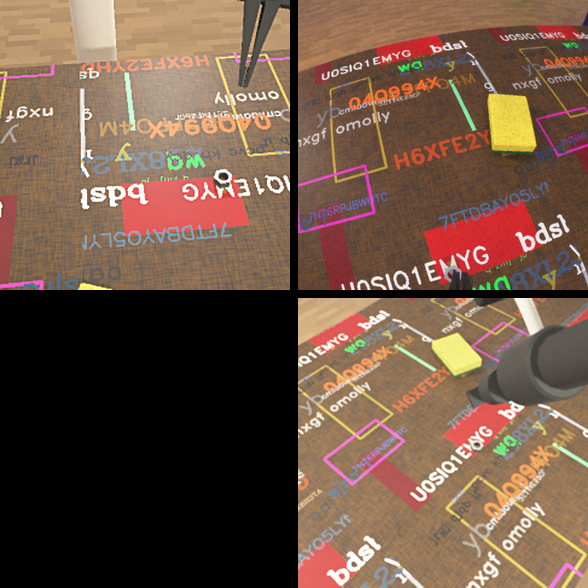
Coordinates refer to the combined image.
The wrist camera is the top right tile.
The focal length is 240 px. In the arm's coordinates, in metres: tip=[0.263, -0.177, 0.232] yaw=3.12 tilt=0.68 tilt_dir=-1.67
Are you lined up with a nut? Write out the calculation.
Nut: pixel (451, 268)
Spot straight below the gripper: (452, 276)
Offset right in the image: about -0.001 m
Offset up in the image: about 0.009 m
Image right, in the arm's axes = (cos(yaw), sin(yaw)) = (cos(3.12), sin(3.12)) = (-1.000, 0.022)
Image up, in the arm's axes = (-sin(yaw), cos(yaw)) = (-0.022, -1.000)
Move = offset right * image right + offset up * image up = -0.001 * (-1.000, 0.022) + 0.009 * (-0.022, -1.000) = (0.001, -0.009) m
Goal = tip + move = (0.263, -0.177) + (0.001, -0.009) = (0.264, -0.186) m
Length of the move = sqrt(0.001^2 + (-0.009)^2) = 0.009 m
Lined up (within 0.02 m)? 0.009 < 0.02, so yes
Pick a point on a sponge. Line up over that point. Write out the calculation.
Sponge: pixel (510, 124)
Spot straight below the gripper: (452, 276)
Offset right in the image: about 0.085 m
Offset up in the image: about 0.204 m
Image right, in the arm's axes = (cos(yaw), sin(yaw)) = (cos(3.12), sin(3.12)) = (-1.000, 0.022)
Image up, in the arm's axes = (-sin(yaw), cos(yaw)) = (-0.022, -1.000)
Move = offset right * image right + offset up * image up = 0.085 * (-1.000, 0.022) + 0.204 * (-0.022, -1.000) = (-0.089, -0.202) m
Goal = tip + move = (0.263, -0.177) + (-0.089, -0.202) = (0.174, -0.379) m
Length of the move = sqrt((-0.089)^2 + (-0.202)^2) = 0.221 m
Already lined up (within 0.02 m)? 0.221 >= 0.02, so no
